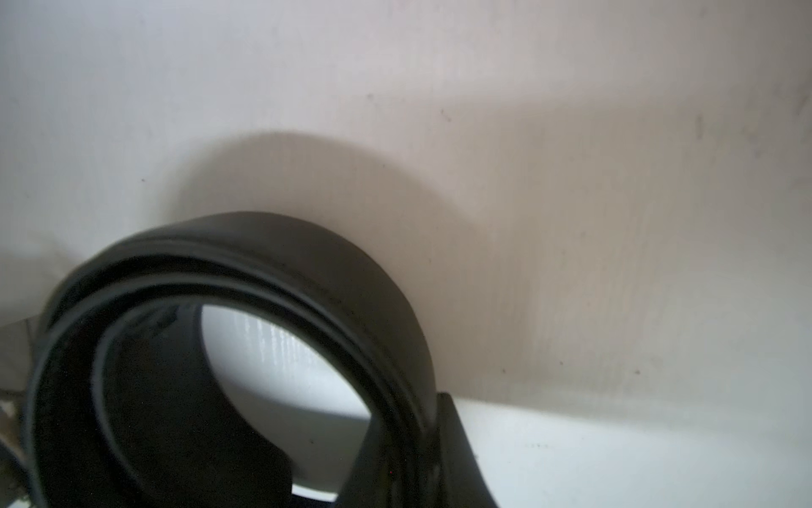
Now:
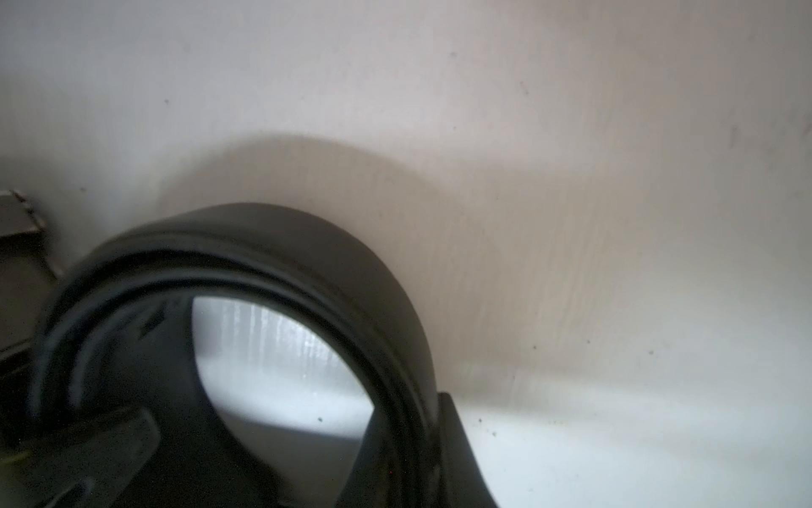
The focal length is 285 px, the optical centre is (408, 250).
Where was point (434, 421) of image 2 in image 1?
on the gripper
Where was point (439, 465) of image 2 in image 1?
on the gripper
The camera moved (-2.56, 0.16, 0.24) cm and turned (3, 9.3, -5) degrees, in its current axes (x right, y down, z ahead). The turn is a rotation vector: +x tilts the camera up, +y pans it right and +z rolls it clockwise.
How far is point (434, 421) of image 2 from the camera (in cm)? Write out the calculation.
Same point in image 1: it moves with the camera, so can't triangulate
Depth ≈ 7.4 cm
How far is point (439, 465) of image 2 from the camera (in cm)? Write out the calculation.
Same point in image 1: it moves with the camera, so can't triangulate
Depth ≈ 6.5 cm
